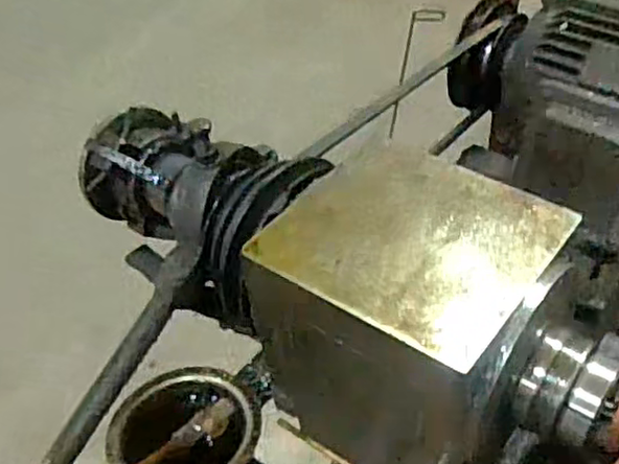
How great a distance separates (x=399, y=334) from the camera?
0.400m

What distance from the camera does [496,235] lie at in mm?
452

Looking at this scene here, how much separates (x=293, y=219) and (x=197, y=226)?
11.0cm

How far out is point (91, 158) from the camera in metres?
0.623

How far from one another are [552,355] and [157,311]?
288 mm

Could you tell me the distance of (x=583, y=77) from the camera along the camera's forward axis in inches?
25.58

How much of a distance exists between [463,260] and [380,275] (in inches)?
2.15

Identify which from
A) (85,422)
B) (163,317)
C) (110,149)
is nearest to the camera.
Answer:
(85,422)

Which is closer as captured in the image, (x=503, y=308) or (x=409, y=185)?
(x=503, y=308)

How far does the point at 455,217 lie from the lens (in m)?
0.467

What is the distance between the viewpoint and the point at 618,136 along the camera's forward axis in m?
0.584

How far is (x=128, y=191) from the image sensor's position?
2.079 ft

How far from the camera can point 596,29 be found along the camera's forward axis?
0.666 m

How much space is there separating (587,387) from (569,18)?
0.408 metres

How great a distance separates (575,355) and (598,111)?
262 millimetres

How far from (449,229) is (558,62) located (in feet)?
1.012

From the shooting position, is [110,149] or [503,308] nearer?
[503,308]

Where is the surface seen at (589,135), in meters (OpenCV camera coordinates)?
(0.250, -0.087, 0.610)

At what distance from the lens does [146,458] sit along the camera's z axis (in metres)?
0.636

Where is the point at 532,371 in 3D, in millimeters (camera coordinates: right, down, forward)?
(141, 89, 428)

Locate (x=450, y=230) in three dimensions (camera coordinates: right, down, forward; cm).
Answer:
(9.3, -0.1, 45.9)

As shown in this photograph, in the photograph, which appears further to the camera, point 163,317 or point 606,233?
point 606,233

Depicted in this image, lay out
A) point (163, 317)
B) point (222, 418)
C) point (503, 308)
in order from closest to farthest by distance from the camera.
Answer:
1. point (503, 308)
2. point (163, 317)
3. point (222, 418)
